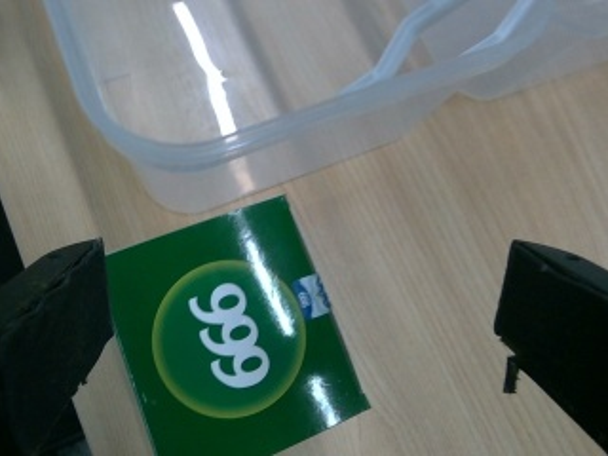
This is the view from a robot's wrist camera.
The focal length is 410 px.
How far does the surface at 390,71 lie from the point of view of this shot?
15.7 centimeters
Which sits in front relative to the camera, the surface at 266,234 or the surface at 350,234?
the surface at 266,234
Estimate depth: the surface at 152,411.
13.4 centimeters
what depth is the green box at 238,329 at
14.4 centimeters
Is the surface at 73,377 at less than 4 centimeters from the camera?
no
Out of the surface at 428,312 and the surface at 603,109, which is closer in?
the surface at 428,312
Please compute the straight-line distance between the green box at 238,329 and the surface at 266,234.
3.6 centimeters
